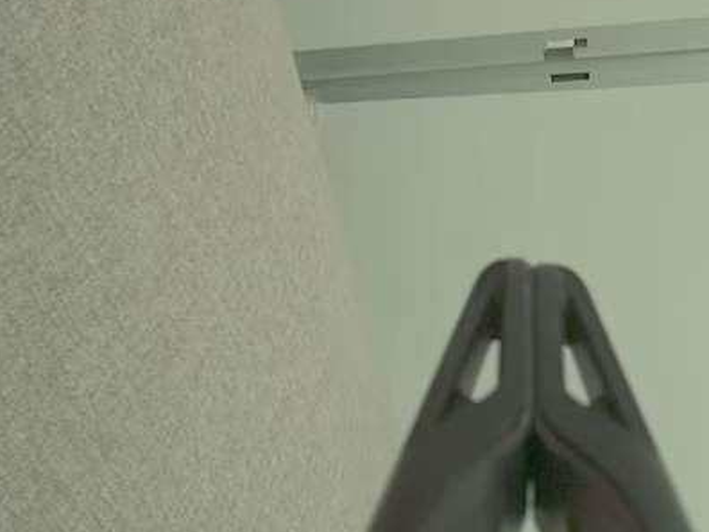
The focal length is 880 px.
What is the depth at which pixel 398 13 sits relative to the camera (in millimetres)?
725

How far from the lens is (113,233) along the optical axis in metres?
0.232

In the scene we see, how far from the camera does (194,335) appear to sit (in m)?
0.269

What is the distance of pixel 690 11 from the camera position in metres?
0.667

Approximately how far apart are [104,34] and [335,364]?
0.633ft

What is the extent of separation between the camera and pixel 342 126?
0.831 metres

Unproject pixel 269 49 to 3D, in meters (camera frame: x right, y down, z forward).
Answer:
(-0.030, -0.079, 0.325)

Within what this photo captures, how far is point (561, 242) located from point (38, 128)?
71.3cm

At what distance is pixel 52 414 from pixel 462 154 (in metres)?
0.647

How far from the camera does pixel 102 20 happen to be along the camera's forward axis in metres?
0.228

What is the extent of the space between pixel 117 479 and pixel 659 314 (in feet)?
2.516

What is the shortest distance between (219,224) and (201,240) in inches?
0.52

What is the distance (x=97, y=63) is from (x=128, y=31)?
0.018m

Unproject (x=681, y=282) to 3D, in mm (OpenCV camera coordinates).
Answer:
(338, 16, 865)

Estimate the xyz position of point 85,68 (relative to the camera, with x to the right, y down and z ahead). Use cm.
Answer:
(-6.4, -4.8, 22.1)

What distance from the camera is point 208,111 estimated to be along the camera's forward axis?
279 mm

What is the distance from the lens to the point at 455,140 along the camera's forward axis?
81.4 centimetres

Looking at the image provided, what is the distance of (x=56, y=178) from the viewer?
0.694ft
